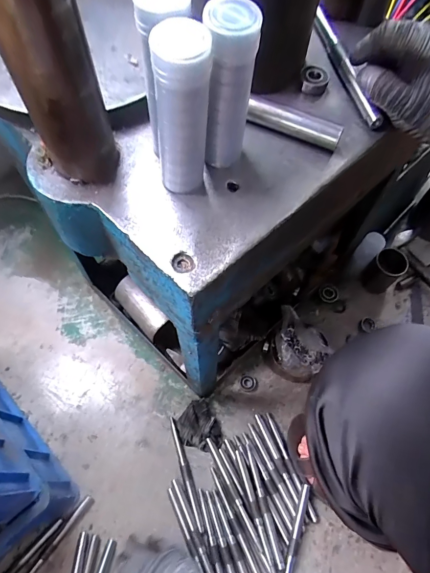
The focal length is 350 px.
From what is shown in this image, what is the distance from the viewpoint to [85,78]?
12.69 inches

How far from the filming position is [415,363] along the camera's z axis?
9.92 inches

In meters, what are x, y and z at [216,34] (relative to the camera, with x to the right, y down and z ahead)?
(0.001, -0.170, 0.285)

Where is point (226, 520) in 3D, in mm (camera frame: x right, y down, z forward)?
(20, 431, 572)

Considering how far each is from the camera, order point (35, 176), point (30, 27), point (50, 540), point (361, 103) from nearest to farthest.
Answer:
point (30, 27), point (35, 176), point (361, 103), point (50, 540)

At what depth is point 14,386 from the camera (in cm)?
70.7

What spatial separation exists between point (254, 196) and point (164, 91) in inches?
4.92

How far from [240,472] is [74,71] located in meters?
0.620

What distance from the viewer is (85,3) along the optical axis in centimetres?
50.2

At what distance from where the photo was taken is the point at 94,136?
35.4 cm

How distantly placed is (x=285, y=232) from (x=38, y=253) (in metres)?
0.687

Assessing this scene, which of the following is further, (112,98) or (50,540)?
(50,540)

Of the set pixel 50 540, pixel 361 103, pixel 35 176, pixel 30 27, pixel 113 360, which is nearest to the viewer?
pixel 30 27

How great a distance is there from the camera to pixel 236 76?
31.1 centimetres

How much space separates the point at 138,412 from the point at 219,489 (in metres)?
0.221

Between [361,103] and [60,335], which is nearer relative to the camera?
[361,103]

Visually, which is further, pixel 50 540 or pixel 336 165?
pixel 50 540

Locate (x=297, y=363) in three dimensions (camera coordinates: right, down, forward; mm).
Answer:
(171, 166, 705)

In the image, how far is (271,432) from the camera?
25.99 inches

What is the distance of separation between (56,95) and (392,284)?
0.764 meters

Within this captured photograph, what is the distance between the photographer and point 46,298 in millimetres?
811

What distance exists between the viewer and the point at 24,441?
24.56 inches

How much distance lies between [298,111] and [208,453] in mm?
567
